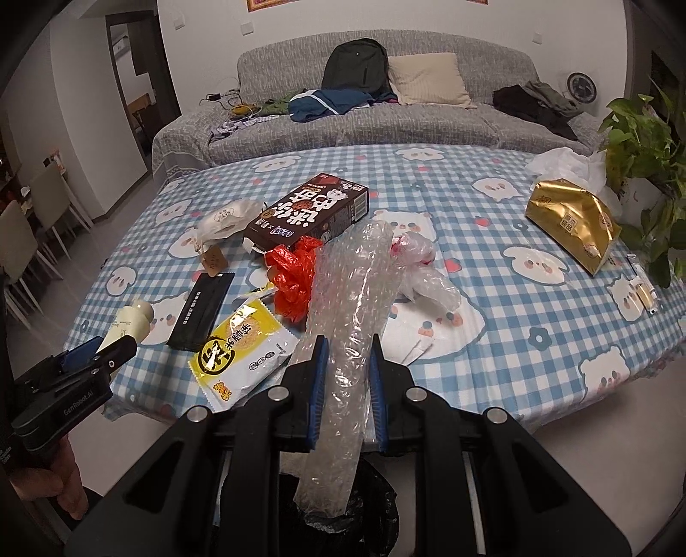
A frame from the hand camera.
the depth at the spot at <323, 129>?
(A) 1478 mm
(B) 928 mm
(B) 928 mm
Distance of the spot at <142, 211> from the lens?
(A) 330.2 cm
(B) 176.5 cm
(B) 176.5 cm
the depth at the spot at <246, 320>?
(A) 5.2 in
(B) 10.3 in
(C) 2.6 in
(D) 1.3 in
(B) 10.3 in
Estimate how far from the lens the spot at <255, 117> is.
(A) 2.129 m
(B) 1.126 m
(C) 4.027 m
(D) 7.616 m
(B) 1.126 m
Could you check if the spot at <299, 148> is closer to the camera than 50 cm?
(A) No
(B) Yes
(A) No
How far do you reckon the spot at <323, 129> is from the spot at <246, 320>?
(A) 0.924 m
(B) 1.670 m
(A) 0.924 m
